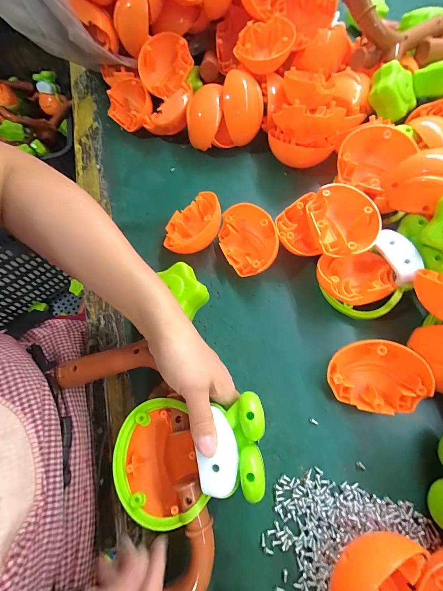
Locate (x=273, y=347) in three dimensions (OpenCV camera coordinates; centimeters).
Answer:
(6.1, 6.1, 34.1)

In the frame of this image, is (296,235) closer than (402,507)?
No

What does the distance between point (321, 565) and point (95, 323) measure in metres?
0.327

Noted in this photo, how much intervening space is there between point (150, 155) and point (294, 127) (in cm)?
22.3

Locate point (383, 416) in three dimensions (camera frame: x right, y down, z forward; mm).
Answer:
(168, 126, 300)

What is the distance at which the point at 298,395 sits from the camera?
0.312 meters

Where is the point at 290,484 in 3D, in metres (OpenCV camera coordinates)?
(0.066, 0.181, 0.278)

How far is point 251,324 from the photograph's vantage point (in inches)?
13.87

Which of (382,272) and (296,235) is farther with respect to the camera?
(296,235)

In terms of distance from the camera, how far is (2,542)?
198mm

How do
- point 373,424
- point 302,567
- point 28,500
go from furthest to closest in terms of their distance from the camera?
point 373,424 → point 302,567 → point 28,500

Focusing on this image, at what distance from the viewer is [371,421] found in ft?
0.984

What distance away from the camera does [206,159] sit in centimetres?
44.8

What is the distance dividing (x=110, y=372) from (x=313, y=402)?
0.215 metres

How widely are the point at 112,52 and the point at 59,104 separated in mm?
714

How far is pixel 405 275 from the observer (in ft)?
1.004

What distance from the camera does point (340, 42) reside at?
42.2 centimetres

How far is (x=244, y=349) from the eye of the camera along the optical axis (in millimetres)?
340

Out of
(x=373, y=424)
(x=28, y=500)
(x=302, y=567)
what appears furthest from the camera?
(x=373, y=424)

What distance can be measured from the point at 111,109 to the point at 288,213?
350 mm

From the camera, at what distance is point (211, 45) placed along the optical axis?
1.634ft

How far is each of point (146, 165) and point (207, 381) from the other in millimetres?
359

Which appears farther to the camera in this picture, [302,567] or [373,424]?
[373,424]
